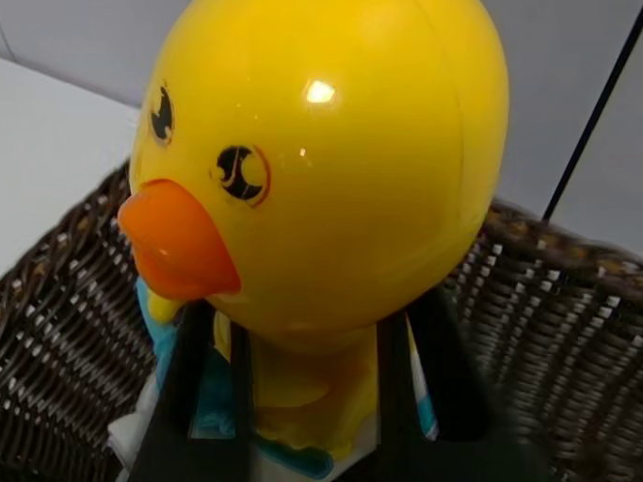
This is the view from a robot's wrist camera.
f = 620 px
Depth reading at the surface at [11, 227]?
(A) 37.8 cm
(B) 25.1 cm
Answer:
A
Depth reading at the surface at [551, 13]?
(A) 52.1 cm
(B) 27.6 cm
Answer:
B
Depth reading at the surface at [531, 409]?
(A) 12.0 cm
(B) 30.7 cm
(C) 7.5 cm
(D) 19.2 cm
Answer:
B
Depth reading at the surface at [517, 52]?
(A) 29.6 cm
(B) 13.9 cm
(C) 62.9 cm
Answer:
A
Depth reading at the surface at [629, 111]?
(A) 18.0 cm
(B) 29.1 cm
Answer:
B
